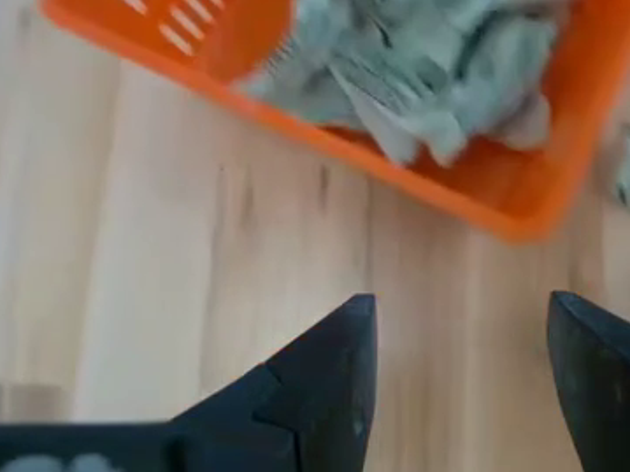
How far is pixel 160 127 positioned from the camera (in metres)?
0.220

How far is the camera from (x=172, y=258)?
8.23 inches

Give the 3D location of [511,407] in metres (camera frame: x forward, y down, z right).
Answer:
(0.170, 0.054, 0.061)

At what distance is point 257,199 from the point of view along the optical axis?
205 millimetres

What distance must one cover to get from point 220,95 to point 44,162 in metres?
0.110

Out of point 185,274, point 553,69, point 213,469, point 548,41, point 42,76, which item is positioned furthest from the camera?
point 42,76

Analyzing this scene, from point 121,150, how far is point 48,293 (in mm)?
57

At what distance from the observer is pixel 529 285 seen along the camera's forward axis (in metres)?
0.174

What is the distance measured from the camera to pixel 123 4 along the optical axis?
18.6 cm

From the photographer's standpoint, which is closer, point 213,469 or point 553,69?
point 213,469

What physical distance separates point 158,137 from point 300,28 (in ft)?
0.224

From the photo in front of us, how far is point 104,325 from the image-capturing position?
0.211 m

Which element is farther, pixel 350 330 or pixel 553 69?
pixel 553 69

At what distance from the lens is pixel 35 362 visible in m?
0.215

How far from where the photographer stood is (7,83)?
0.241 metres

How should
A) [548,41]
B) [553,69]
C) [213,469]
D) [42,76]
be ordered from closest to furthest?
[213,469], [548,41], [553,69], [42,76]

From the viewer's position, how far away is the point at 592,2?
0.177 m

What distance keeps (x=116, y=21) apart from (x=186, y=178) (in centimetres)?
5.6

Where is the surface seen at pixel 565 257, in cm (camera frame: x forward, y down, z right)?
(17.3, 0.7, 8.1)

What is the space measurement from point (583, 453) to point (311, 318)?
0.115 m

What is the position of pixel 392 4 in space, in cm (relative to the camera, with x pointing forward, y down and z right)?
(18.2, -7.6, 2.5)

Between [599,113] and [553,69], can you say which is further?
[553,69]

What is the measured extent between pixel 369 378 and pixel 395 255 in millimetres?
99
